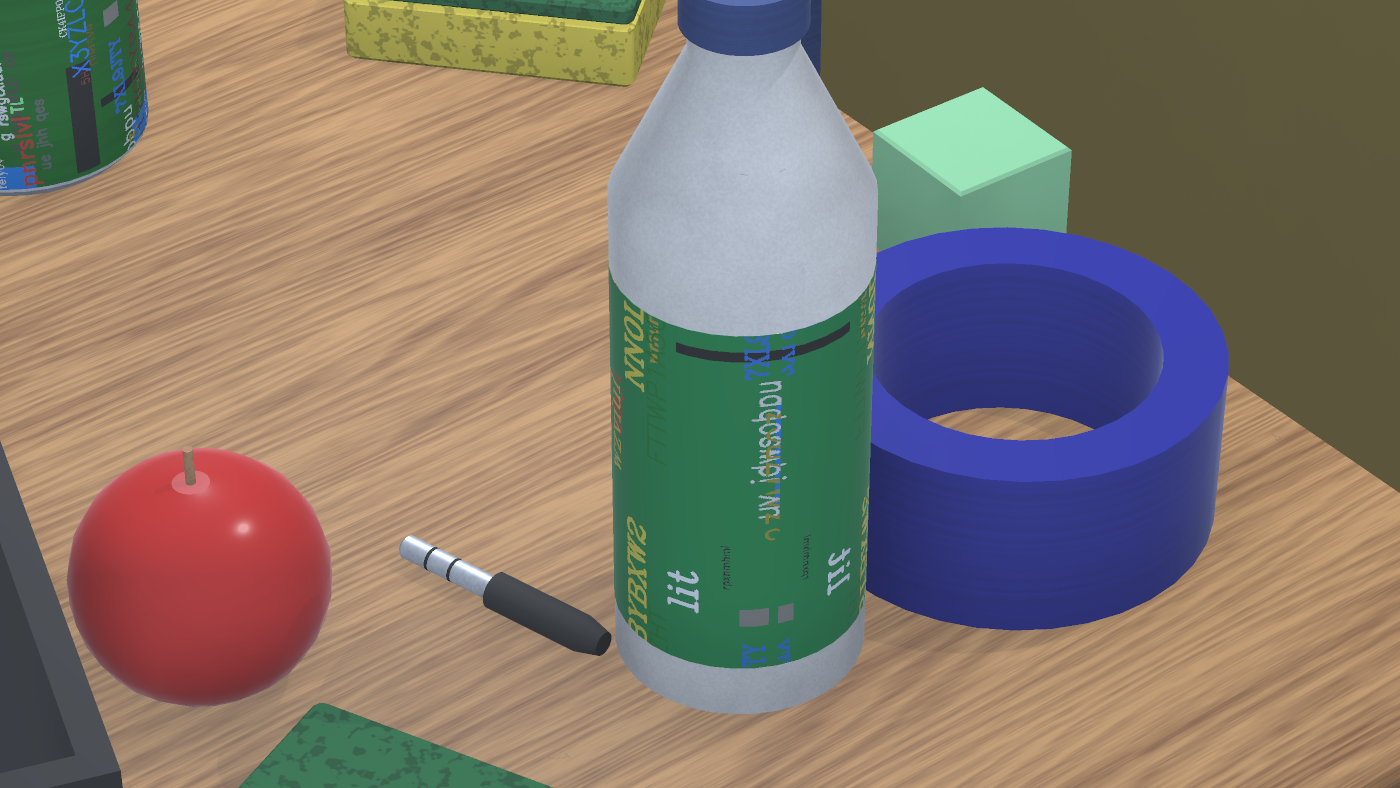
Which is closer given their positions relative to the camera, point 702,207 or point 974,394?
point 702,207

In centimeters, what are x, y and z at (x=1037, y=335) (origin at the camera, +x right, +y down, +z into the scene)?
(9.0, -1.6, 106.4)

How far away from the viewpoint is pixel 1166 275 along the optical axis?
104.6cm

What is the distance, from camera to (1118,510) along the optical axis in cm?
99.0

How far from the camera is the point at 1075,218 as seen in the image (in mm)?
1458

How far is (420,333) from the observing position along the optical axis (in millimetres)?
1107

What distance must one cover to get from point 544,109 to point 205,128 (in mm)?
101

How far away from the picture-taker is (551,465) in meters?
1.060

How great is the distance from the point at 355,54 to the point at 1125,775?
38.2 cm

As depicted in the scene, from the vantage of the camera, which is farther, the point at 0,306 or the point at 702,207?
the point at 0,306

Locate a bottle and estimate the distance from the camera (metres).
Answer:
[741,370], 0.917 metres

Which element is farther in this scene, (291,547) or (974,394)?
(974,394)

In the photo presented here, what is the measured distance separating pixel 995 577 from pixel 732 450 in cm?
9.9

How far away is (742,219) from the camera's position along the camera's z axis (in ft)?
2.944

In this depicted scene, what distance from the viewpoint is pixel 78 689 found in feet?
2.406

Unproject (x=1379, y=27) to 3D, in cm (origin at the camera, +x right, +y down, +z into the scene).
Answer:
(21.9, -11.8, 128.4)

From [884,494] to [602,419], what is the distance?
0.360ft

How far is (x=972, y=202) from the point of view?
1096mm
